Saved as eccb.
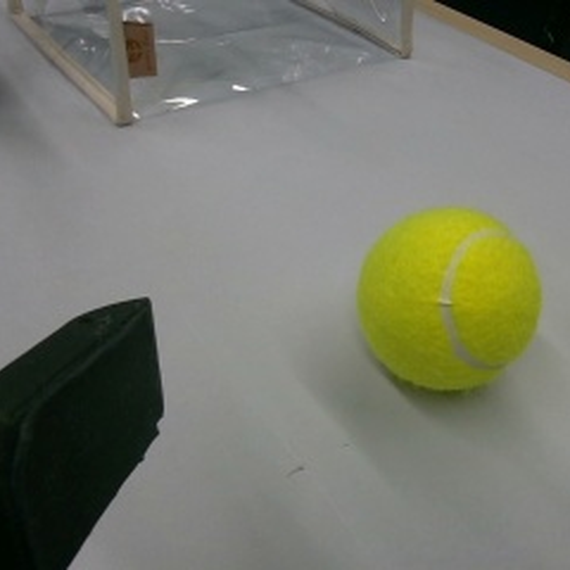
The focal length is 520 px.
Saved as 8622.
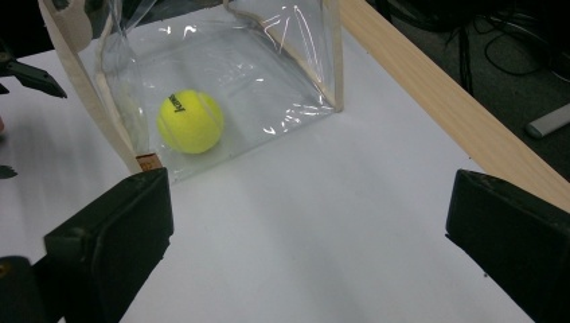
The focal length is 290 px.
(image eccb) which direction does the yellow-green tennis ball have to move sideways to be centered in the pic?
Left
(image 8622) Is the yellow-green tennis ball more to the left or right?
Left
